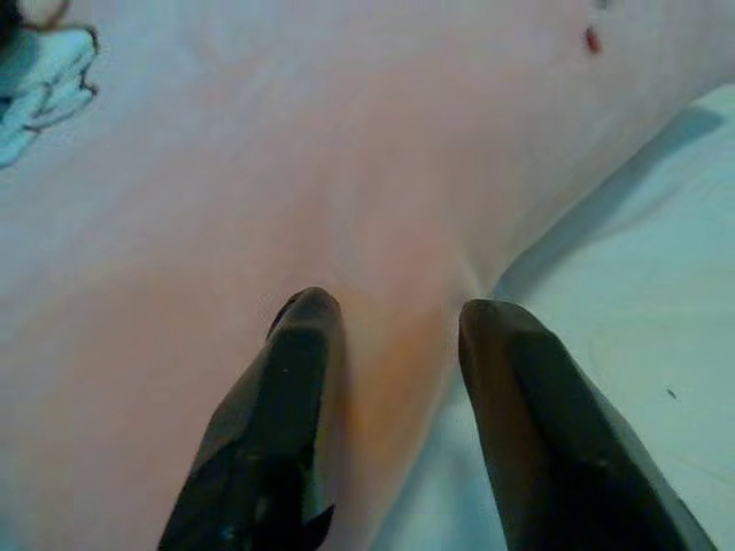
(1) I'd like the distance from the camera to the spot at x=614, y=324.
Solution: 20.4 centimetres
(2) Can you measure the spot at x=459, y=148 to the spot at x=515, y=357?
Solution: 8.3 centimetres
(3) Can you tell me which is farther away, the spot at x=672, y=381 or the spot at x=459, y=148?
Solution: the spot at x=672, y=381
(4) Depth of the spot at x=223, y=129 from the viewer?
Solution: 14.7 centimetres
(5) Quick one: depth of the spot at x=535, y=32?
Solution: 16.1 centimetres
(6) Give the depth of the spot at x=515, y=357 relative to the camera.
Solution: 7.3 centimetres
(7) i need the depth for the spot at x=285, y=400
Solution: 6.5 centimetres
